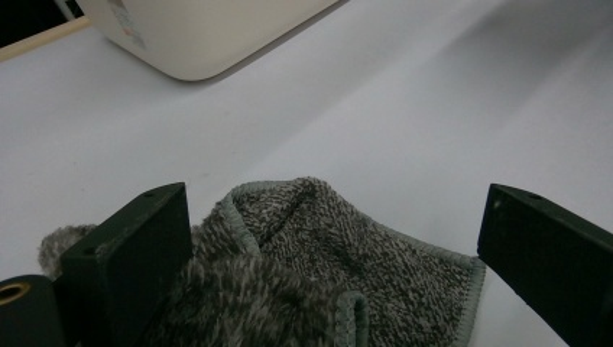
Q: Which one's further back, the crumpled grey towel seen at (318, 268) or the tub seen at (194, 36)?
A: The tub lies farther out.
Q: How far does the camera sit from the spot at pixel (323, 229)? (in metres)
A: It's roughly 0.133 metres from the lens.
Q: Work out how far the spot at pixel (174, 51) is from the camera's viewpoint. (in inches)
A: Maybe 8.2 inches.
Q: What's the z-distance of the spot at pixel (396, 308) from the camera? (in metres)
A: It's about 0.116 metres away.
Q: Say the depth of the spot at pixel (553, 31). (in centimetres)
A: Approximately 24.3 centimetres.
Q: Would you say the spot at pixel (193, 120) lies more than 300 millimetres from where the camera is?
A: No.
